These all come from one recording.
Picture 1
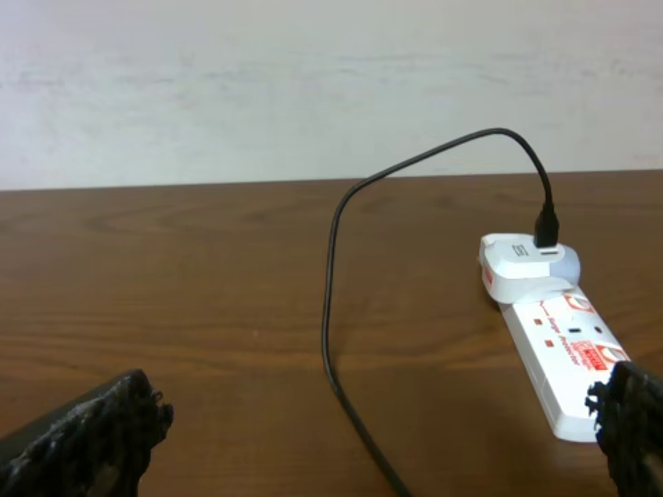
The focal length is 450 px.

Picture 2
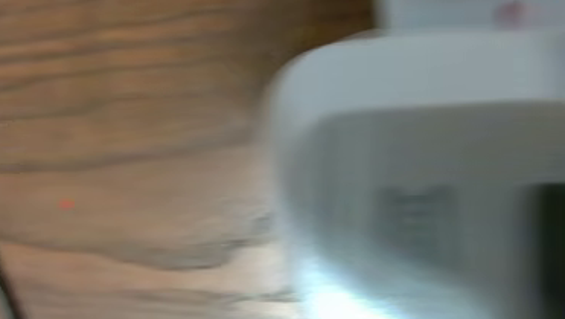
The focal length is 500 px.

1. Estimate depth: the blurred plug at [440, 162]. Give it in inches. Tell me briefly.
Close to 2.4 in.
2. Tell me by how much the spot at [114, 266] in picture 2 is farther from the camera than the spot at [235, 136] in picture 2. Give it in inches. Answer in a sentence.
My estimate is 1.4 in.
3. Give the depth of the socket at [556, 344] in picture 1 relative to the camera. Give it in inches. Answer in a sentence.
That's 11.4 in.
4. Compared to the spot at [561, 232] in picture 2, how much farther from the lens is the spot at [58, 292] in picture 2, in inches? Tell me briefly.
Roughly 5.1 in.
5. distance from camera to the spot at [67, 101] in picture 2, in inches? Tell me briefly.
About 6.1 in.
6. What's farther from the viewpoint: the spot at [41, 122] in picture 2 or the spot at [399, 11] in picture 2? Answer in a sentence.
The spot at [41, 122] in picture 2 is further away.
